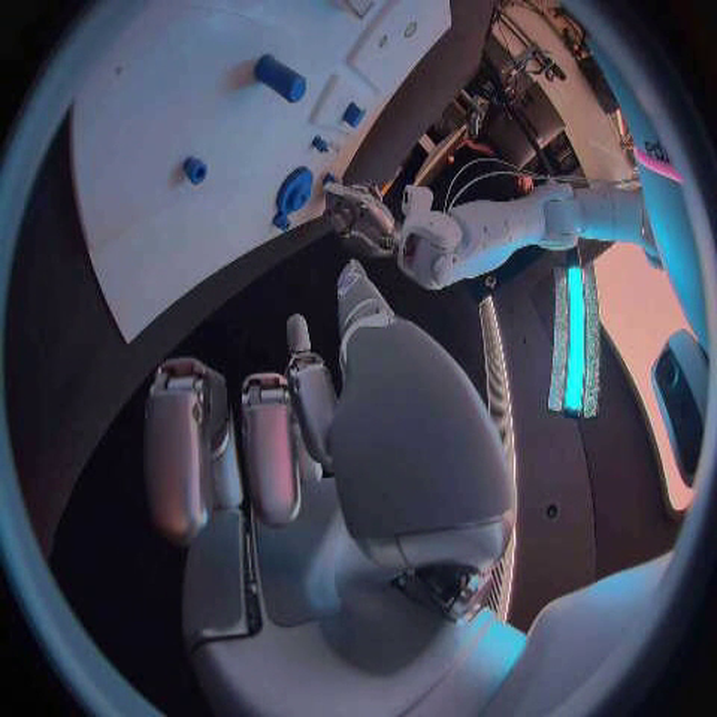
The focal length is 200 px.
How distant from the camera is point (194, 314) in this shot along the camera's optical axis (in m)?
0.24

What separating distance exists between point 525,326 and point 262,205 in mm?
2305

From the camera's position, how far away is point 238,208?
176mm

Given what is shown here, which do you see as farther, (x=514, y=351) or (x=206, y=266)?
(x=514, y=351)

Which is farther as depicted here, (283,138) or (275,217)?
(275,217)

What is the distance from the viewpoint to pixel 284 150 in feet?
0.55

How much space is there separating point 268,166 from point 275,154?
0.01 m

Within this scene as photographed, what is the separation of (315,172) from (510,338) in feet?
7.21

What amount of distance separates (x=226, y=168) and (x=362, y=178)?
402 millimetres

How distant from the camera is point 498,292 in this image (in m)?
2.19

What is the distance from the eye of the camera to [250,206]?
192mm

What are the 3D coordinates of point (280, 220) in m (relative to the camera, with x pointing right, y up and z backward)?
(-0.105, 0.159, -0.254)

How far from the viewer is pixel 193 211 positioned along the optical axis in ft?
0.41

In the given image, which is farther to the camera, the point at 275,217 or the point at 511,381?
the point at 511,381

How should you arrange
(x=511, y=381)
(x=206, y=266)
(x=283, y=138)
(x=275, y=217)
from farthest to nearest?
(x=511, y=381) > (x=275, y=217) > (x=206, y=266) > (x=283, y=138)

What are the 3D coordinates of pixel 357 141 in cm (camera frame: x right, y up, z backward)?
(0.8, 29.6, -26.8)

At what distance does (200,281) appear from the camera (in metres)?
0.21

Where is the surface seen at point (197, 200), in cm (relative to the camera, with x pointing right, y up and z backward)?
(-13.1, 10.6, -12.0)

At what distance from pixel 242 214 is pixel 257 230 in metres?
0.05

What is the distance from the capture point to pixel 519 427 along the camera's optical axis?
3.928 ft

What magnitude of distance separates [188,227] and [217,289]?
0.468ft

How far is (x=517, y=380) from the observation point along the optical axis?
1406 millimetres

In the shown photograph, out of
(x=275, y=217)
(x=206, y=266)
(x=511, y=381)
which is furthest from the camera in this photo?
(x=511, y=381)
